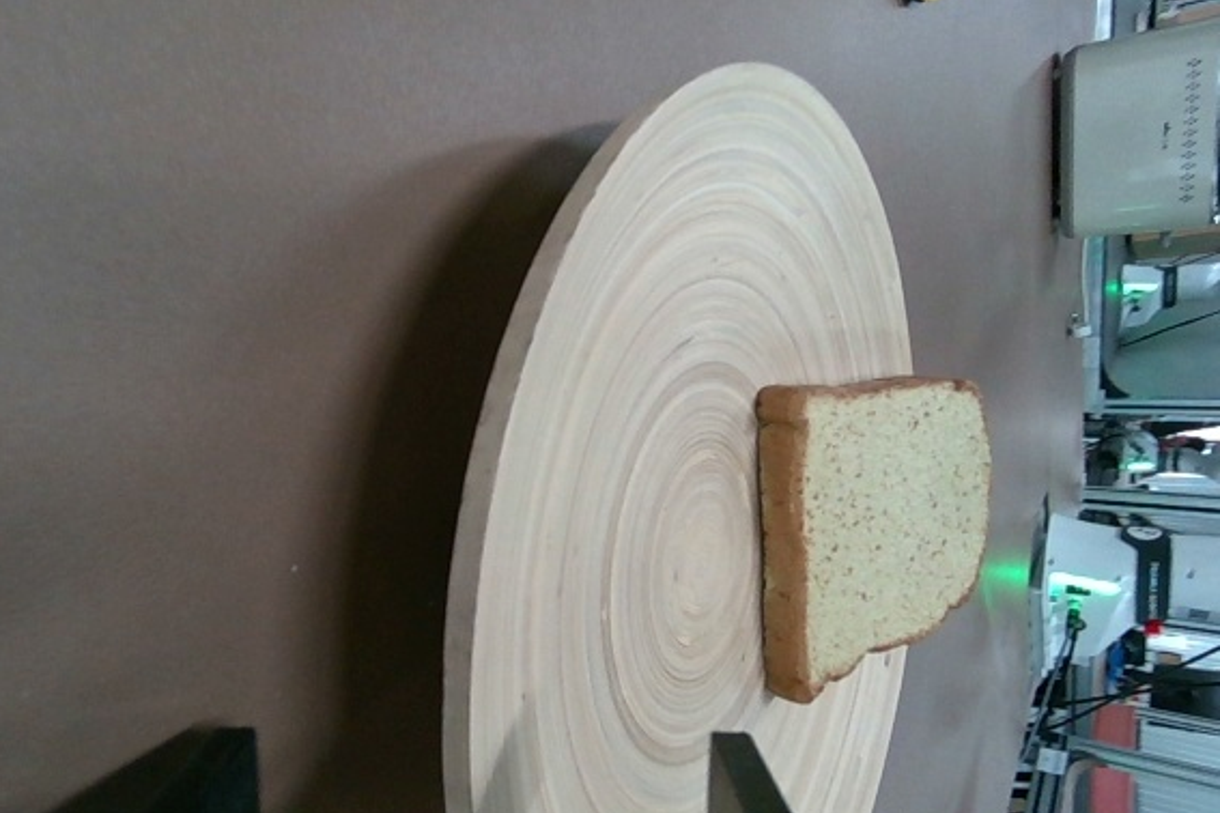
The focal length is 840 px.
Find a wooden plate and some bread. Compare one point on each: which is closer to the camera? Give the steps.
Wooden plate: at (715, 263), depth ~ 25.0 cm
Bread: at (872, 467), depth ~ 31.5 cm
Depths: 25.0 < 31.5
Closer: wooden plate
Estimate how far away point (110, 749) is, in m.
0.130
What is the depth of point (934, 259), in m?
0.571
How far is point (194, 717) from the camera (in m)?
0.141
